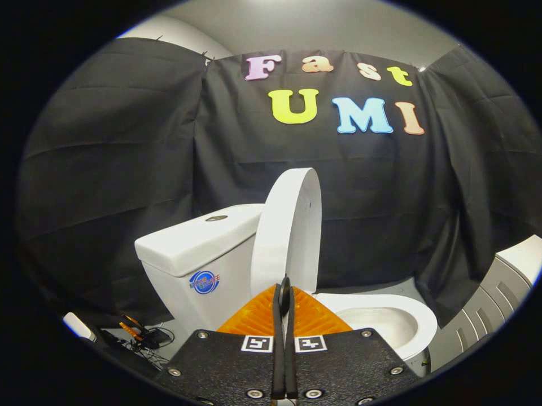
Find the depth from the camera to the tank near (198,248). Roughly 20.9 cm.
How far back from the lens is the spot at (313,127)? Roughly 106.6 cm.
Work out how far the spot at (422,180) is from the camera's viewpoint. Roughly 92.1 cm.
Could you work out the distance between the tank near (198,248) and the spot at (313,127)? Roughly 111.4 cm.
